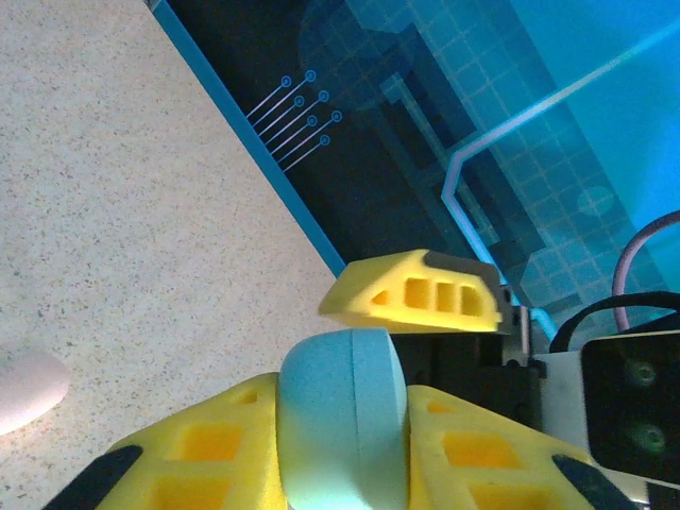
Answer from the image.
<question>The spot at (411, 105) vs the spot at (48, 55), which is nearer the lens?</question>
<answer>spot at (48, 55)</answer>
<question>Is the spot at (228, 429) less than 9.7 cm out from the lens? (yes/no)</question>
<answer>yes</answer>
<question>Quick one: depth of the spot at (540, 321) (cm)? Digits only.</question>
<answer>66.0</answer>
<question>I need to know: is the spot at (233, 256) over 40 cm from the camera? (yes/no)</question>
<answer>yes</answer>
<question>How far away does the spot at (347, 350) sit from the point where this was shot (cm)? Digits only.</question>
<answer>8.6</answer>
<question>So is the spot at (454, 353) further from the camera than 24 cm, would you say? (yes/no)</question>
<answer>no</answer>
